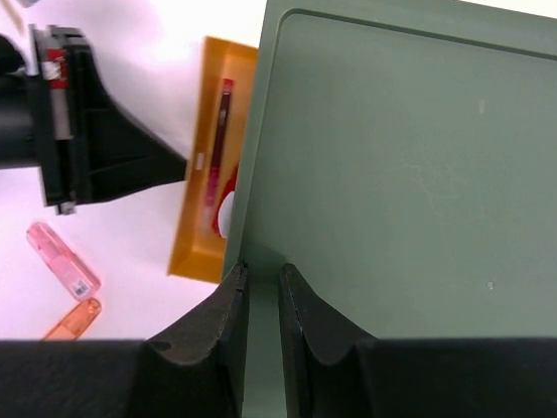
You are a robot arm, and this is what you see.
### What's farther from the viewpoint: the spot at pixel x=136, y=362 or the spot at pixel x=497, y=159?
spot at pixel x=497, y=159

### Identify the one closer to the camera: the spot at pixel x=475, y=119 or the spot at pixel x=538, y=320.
spot at pixel x=475, y=119

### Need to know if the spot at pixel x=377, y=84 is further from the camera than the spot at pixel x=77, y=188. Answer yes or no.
no

